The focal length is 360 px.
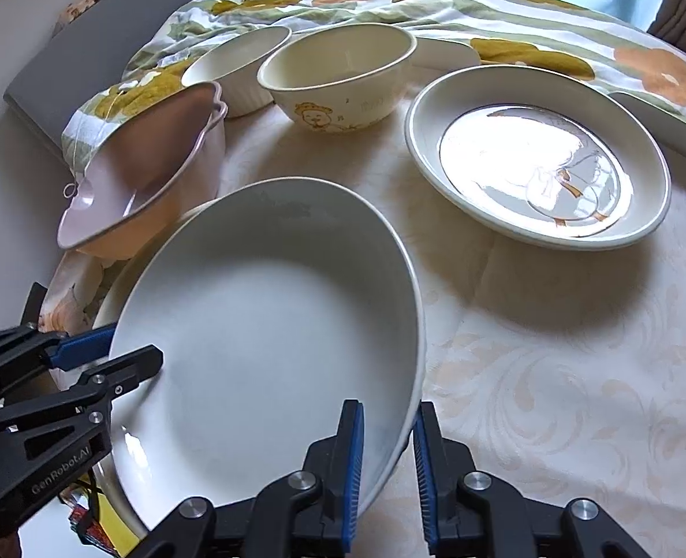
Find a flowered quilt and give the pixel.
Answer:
(500,22)

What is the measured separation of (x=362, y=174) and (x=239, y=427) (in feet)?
0.538

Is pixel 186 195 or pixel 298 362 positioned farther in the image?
pixel 186 195

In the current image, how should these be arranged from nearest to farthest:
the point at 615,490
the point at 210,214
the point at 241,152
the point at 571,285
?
1. the point at 615,490
2. the point at 571,285
3. the point at 210,214
4. the point at 241,152

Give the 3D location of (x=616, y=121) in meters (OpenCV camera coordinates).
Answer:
(0.188, -0.121, 0.178)

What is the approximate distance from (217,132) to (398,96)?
0.413 feet

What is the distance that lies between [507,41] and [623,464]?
767 mm

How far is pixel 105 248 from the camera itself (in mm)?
197

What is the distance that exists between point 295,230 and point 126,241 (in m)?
0.119

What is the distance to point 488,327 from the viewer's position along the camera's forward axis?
15.9 centimetres

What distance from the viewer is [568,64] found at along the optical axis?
49.5 cm

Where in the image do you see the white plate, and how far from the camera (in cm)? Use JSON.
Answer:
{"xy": [269, 345], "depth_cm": 16.6}

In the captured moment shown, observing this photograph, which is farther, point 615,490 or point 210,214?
point 210,214

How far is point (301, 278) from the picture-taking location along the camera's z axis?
0.567 ft

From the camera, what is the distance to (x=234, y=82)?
0.261 meters

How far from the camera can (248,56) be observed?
32.7 centimetres

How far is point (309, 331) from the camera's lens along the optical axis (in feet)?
0.528

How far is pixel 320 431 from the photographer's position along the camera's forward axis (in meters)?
0.137

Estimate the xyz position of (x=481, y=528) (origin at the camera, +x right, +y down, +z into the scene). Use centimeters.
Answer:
(2.8, 5.2, 5.6)
